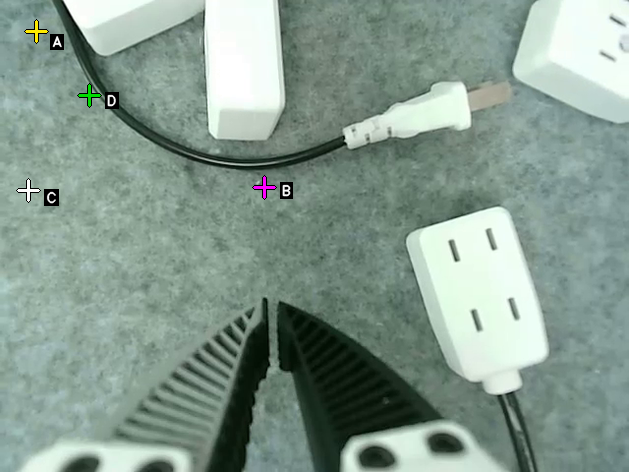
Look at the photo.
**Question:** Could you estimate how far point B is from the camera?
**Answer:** 18.1 cm

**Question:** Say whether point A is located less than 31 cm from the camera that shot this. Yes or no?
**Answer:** yes

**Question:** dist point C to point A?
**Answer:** 6.1 cm

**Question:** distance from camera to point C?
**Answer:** 17.3 cm

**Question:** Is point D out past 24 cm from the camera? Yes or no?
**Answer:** no

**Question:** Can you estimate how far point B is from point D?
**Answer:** 7.7 cm

